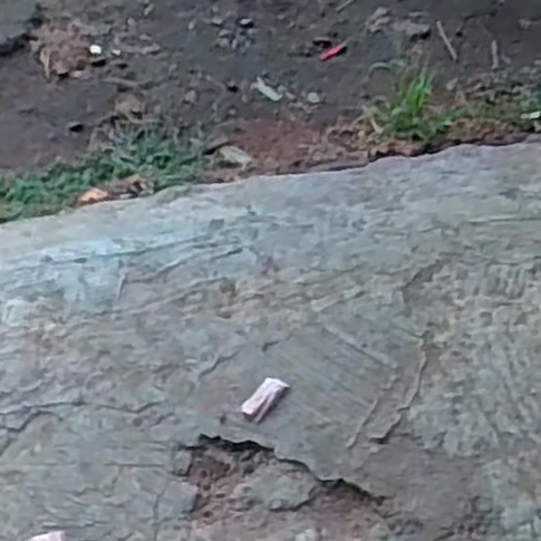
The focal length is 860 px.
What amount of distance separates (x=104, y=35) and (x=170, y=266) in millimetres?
624

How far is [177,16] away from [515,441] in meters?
0.973

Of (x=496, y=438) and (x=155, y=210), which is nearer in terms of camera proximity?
(x=496, y=438)

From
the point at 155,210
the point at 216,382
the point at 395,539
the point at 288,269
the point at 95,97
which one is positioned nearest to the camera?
the point at 395,539

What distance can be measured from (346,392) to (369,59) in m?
0.698

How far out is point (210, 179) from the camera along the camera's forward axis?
1178mm

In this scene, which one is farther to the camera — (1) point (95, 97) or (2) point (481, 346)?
(1) point (95, 97)

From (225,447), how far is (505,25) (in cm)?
93.5

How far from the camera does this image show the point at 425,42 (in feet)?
4.599

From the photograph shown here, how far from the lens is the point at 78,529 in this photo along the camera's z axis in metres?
0.766

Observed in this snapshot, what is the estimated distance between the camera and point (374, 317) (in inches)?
36.01

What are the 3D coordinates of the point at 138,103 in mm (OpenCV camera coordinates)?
(-198, -251, 1315)

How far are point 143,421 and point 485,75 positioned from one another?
0.811 m

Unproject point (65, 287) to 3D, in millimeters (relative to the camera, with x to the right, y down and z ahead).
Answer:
(-225, 19, 944)

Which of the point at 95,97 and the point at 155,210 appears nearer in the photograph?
the point at 155,210

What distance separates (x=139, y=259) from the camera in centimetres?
96.8

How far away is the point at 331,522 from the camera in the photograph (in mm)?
772

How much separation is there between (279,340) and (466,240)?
26.0cm

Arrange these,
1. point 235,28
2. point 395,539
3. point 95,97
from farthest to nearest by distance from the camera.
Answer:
point 235,28 > point 95,97 > point 395,539

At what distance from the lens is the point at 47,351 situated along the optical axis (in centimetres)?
89.0

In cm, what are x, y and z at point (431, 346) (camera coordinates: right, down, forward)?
(16.8, 7.9, 89.3)

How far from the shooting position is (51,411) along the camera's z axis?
33.19 inches

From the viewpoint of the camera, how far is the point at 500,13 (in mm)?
1446
